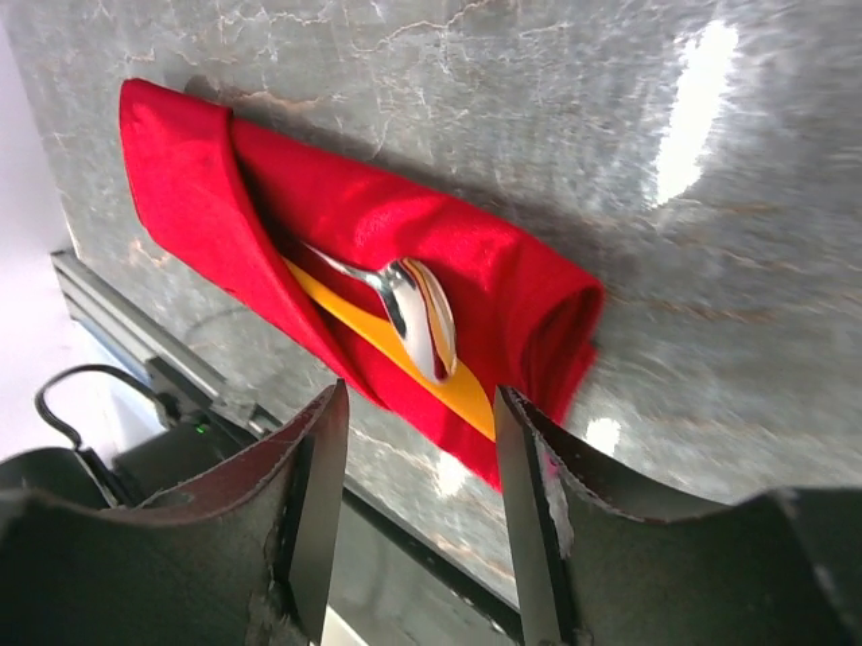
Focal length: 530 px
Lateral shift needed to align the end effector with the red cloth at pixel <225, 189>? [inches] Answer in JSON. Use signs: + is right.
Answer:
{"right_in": -3.0}
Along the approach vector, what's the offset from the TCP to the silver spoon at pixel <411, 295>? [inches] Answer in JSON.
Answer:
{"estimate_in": 1.3}
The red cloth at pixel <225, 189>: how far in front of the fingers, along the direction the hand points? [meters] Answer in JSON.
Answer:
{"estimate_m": 0.091}
